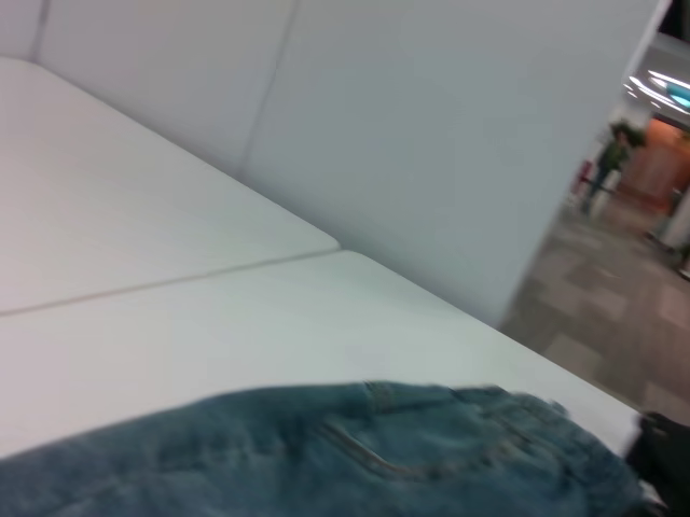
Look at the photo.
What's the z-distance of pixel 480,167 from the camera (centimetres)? Around 72.6 cm.
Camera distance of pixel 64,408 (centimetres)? Depth: 34.0 cm.
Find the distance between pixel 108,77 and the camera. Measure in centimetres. Maybe 97.5 cm.
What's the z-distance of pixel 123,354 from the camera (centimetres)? That's 40.2 cm.
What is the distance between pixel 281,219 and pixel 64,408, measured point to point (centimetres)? My estimate is 46.6 cm.
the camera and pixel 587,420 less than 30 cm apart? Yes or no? no
